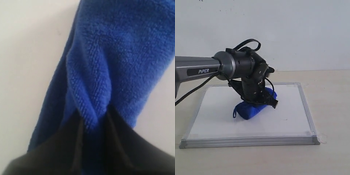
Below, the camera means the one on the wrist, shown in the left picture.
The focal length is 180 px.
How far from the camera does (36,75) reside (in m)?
0.166

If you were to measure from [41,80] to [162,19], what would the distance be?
11.1 centimetres

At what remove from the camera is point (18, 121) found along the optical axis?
173 mm

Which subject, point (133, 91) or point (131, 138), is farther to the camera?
point (133, 91)

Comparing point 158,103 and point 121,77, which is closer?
point 121,77

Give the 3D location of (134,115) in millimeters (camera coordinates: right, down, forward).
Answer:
(33, 20, 128)

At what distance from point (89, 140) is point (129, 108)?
3.5 centimetres

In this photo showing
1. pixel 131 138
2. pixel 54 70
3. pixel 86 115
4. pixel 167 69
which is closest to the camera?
pixel 131 138

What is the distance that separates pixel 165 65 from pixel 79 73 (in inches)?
2.27

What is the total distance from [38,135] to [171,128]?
100mm

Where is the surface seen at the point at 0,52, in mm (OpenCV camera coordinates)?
(-83, -33, 175)

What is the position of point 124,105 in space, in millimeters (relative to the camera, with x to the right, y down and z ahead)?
(25, 12, 119)

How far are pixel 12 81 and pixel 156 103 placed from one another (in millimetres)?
130

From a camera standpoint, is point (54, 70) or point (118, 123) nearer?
point (118, 123)

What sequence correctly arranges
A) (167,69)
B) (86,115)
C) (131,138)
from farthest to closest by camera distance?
1. (167,69)
2. (86,115)
3. (131,138)

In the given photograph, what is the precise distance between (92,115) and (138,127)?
0.056m

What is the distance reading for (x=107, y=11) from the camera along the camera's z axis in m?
0.113

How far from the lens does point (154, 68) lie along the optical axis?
11.6 centimetres

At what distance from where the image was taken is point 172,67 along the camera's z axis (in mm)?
134

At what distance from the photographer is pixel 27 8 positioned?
16.6cm

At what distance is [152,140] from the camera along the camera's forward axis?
0.141 metres

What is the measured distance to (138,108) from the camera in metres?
0.126

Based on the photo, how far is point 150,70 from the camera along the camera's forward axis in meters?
0.116
